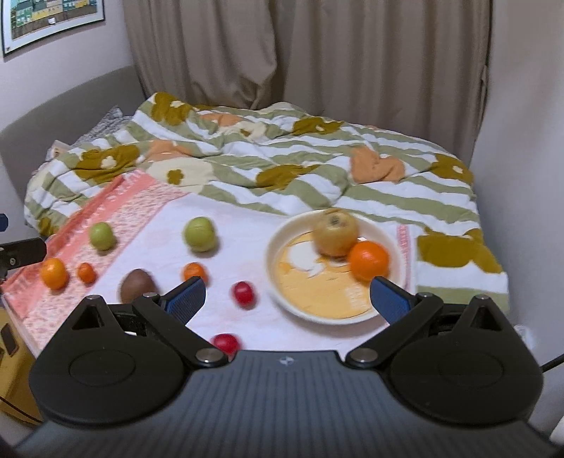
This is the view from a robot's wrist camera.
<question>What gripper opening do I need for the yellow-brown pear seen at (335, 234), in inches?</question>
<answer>2.6 in or so.</answer>
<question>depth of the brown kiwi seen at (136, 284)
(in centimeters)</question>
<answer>About 31.0 cm from the camera.</answer>
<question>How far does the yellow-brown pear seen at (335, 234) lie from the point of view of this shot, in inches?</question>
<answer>Approximately 14.0 in.</answer>
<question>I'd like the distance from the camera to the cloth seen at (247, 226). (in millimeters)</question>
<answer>Estimated at 448 mm.</answer>
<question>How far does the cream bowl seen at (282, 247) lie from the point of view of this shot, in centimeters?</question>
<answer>Roughly 39.6 cm from the viewpoint.</answer>
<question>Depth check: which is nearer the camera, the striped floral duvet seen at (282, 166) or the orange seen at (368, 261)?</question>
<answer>The orange is closest.</answer>
